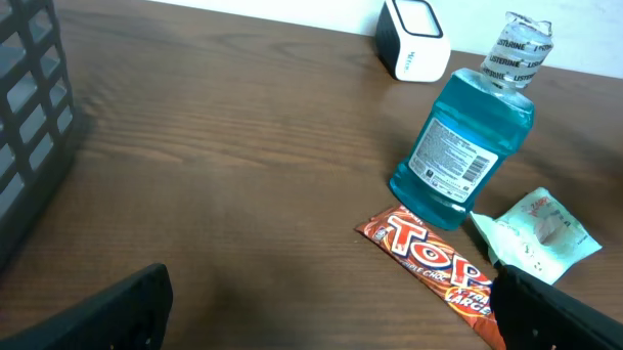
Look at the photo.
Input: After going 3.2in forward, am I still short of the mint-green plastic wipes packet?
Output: Yes
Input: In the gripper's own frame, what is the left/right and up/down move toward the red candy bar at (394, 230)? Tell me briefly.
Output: The gripper should go 2.1in to the right and 3.7in down.
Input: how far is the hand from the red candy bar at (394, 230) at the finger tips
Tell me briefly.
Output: The red candy bar is 7.3in away.
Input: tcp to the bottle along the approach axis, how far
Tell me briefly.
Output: About 6.2in.
